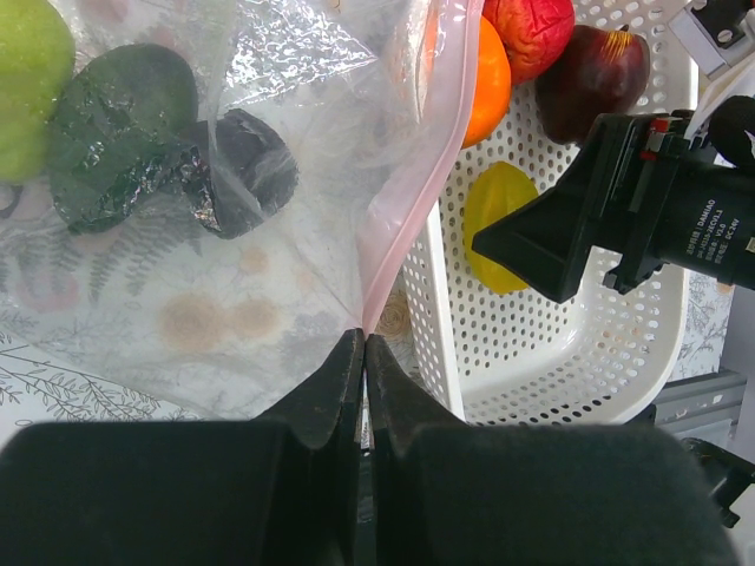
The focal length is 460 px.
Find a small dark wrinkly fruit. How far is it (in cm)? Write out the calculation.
Pixel: (255, 176)
Opposite edges: (187, 195), (286, 145)
Size in pixels = √((286 - 187)² + (195 - 145)²) = 111 px
True size ≈ 7.0 cm
Distance = focal length · true size / size in pixels = 460 · 7.0 / 111 = 29.0 cm
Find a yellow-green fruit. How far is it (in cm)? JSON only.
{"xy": [38, 50], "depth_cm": 21.6}
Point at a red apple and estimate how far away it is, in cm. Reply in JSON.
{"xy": [598, 77], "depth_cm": 31.6}
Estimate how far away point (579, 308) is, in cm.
44.6
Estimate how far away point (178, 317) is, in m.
0.292
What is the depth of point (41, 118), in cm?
23.1
